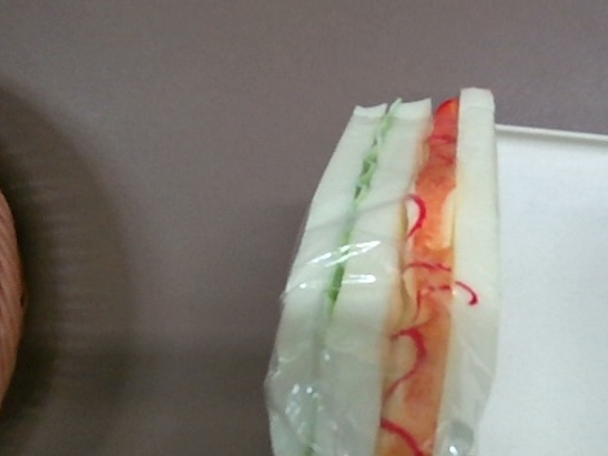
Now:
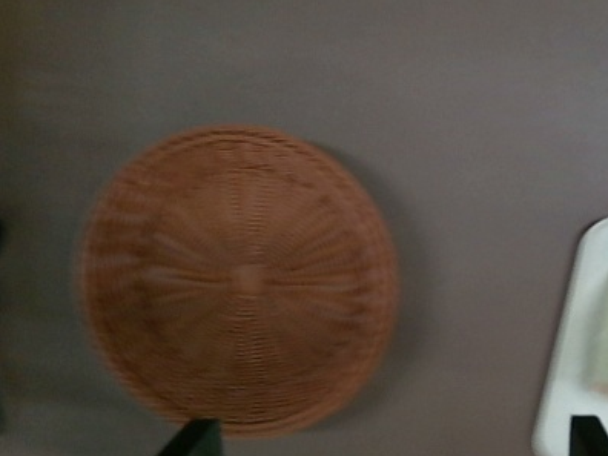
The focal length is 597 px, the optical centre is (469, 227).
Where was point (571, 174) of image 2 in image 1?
[345, 63]
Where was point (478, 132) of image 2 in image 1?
[182, 10]
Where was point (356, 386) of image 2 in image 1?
out of view
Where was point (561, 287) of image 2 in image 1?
hidden
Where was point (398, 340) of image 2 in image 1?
[78, 376]
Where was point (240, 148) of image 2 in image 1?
out of view
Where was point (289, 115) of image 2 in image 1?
out of view
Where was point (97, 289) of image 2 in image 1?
out of view
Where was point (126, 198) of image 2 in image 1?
out of view
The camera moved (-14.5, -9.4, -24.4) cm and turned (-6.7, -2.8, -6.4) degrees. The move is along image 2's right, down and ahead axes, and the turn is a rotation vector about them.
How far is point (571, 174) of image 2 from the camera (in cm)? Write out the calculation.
Match in image 1: (345, 63)
Lens distortion: small
Corrected for the turn = (345, 63) rotated by (6.7, 2.8, 6.4) degrees = (394, -25)
Disparity in y = -25 - 174 = -199 px
Pixels from centre = -25 - 227 = -252 px
Depth = (focal length · move down - pixels from centre · move ahead) / disparity = (597 · (-9.4) - (-252) · (-24.4)) / (-199) = (-5611.8 - 6148.8) / (-199) = -11760.6 / (-199) = 59.1 cm
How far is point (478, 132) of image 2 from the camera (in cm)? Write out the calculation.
Match in image 1: (182, 10)
Lens distortion: small
Corrected for the turn = (182, 10) rotated by (6.7, 2.8, 6.4) degrees = (233, -98)
Disparity in x = 233 - 478 = -245 px
Pixels from centre = 233 - 469 = -236 px
Depth = (focal length · move right - pixels from centre · move ahead) / disparity = (597 · (-14.5) - (-236) · (-24.4)) / (-245) = (-8656.5 - 5758.4) / (-245) = -14414.9 / (-245) = 58.8 cm
